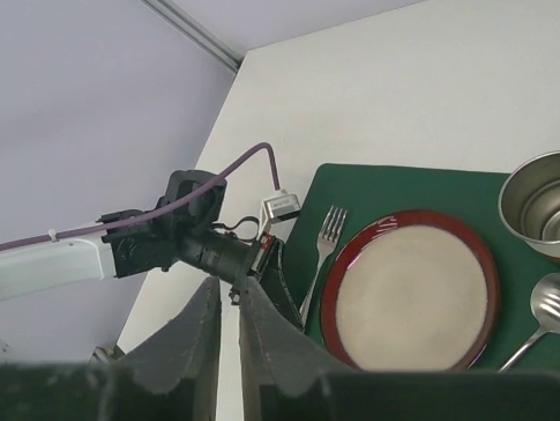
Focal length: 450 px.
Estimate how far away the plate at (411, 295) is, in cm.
49.9
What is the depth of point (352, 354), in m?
0.497
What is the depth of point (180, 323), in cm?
10.1
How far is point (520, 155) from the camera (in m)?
0.452
